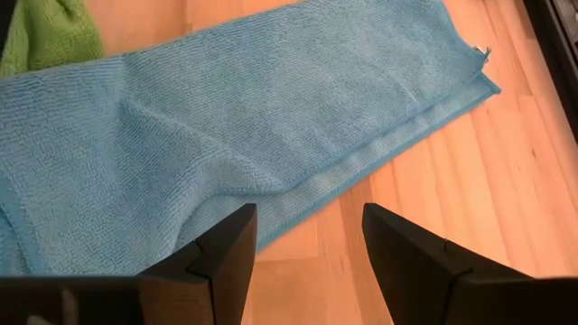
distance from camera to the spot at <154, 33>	0.213 m.
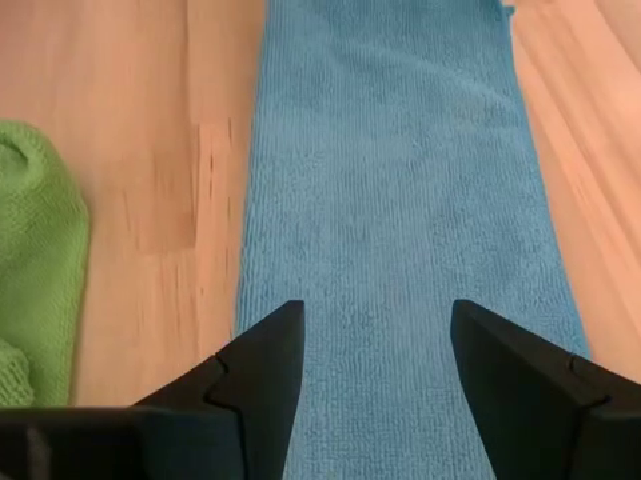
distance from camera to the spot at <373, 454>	0.160 m.
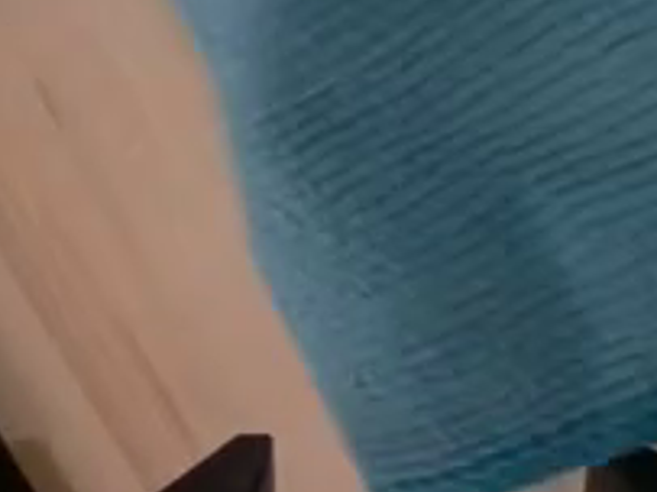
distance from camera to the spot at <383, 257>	0.109 m.
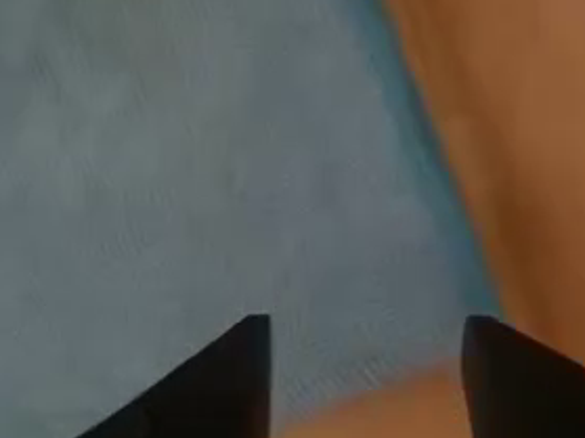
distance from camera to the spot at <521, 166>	0.134 m.
